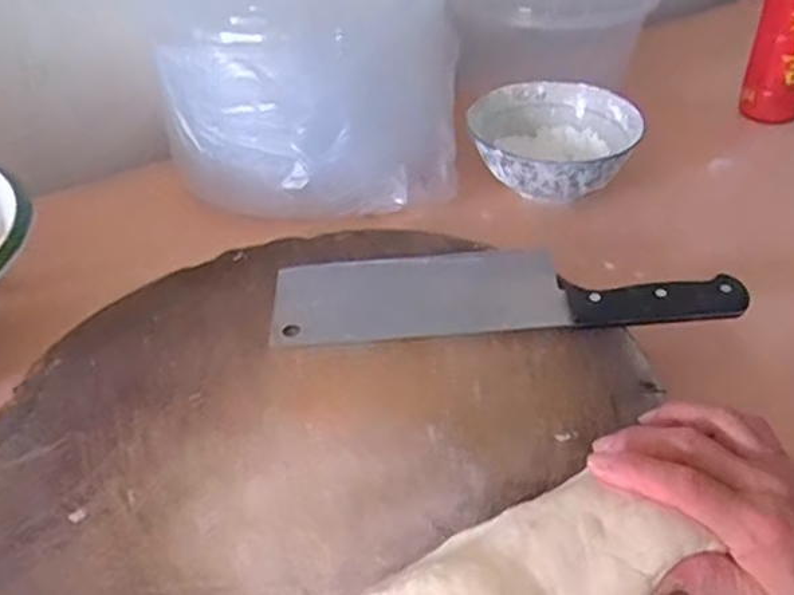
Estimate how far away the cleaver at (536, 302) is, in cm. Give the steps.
Opposite edges: (274, 305), (733, 278)
True size ≈ 29.6 cm
Size in the image = sqrt((733 - 274)^2 + (305 - 278)^2) = 460 px
Focal length ≈ 770 px
Depth = focal length * true size / size in the image = 770 * 29.6 / 460 = 49.5 cm
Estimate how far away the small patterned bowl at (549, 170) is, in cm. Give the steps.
Opposite edges: (466, 125), (646, 127)
True size ≈ 15.5 cm
Size in the image = sqrt((646 - 466)^2 + (127 - 125)^2) = 180 px
Depth = focal length * true size / size in the image = 770 * 15.5 / 180 = 66.3 cm
